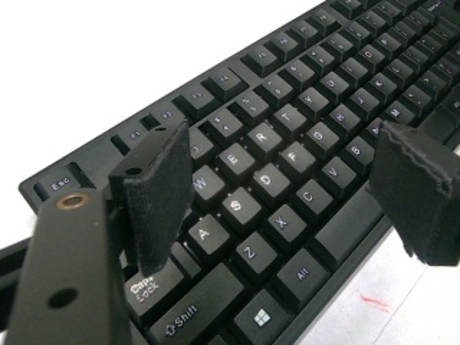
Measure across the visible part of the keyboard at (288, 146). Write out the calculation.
True span ≈ 13.2 cm
Edge pixels: (233, 55), (360, 264)
Span in pixels = √((360 − 233)² + (264 − 55)²) = 245 px
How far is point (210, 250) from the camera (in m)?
0.13
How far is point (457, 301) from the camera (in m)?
0.15
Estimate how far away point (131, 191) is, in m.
0.07
